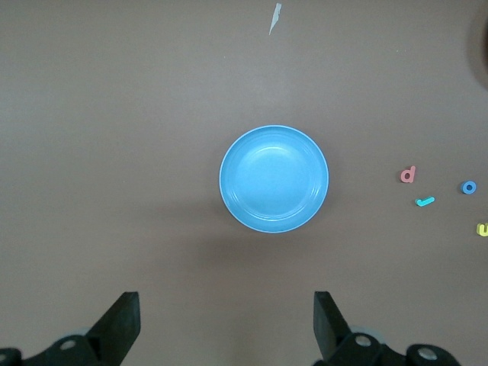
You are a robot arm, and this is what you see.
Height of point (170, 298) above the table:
0 mm
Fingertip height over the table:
400 mm
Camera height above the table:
552 mm
